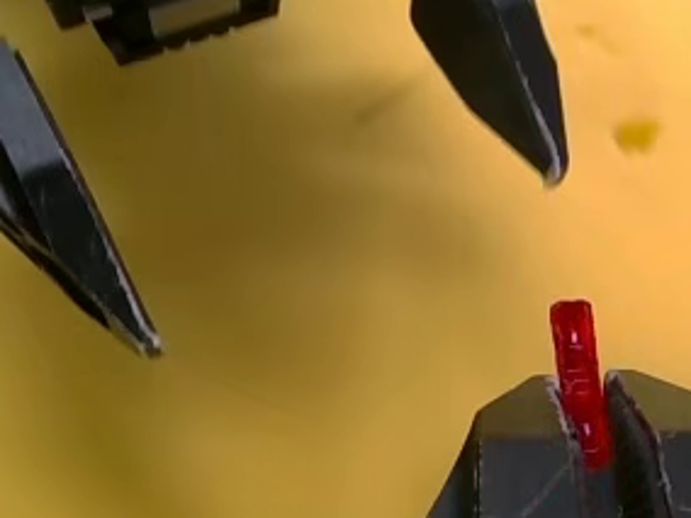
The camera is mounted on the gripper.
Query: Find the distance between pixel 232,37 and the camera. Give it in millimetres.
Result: 235
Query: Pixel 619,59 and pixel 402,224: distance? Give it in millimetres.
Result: 80
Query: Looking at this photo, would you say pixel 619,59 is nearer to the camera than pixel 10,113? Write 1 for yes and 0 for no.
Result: 0
